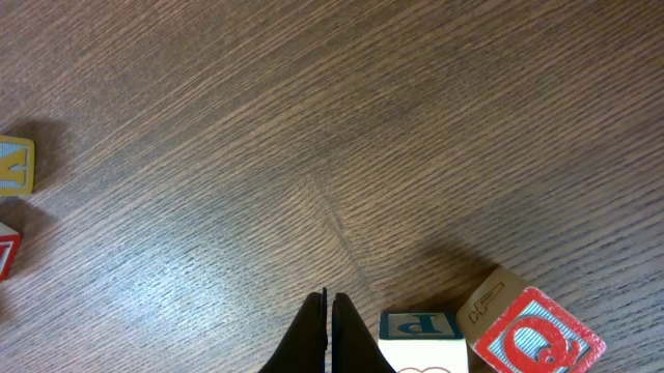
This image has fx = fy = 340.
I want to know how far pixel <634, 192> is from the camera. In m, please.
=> 0.130 m.
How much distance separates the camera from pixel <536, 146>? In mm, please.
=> Around 136 mm.
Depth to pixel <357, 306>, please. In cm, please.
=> Approximately 14.8 cm.
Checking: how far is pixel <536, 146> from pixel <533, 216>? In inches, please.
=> Around 1.1 in, point to point.
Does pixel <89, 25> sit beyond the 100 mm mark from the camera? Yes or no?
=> Yes
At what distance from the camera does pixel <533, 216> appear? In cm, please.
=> About 13.6 cm.
